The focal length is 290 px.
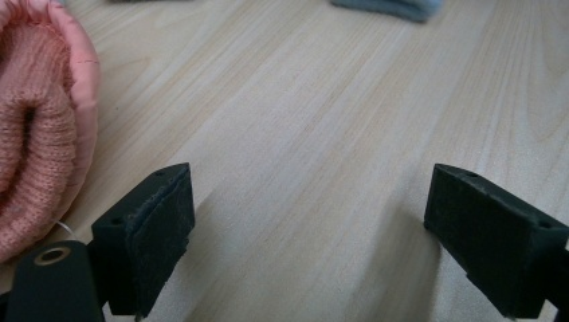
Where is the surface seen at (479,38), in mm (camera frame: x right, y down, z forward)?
(101, -64, 150)

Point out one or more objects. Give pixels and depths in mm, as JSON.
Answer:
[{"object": "salmon-and-grey glove", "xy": [32, 134], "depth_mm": 76}]

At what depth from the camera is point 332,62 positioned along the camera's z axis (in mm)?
142

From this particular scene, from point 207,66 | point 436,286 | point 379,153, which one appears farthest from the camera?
point 207,66

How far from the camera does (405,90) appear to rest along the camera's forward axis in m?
0.134

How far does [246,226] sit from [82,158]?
57mm

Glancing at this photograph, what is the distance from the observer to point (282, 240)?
10.3 centimetres

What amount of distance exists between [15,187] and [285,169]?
8.2 centimetres

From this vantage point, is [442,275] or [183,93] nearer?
[442,275]

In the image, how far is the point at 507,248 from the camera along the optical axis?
6.3 centimetres

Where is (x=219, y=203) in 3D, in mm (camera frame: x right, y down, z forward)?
(-24, 16, 109)

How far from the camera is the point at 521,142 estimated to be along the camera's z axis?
12.1cm

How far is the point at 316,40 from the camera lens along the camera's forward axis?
148 millimetres

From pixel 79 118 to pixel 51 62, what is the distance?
17mm

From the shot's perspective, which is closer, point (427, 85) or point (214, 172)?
point (214, 172)

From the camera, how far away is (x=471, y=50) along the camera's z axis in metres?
0.146

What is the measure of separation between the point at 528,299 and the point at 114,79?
0.165m

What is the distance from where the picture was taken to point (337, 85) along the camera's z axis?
0.443ft
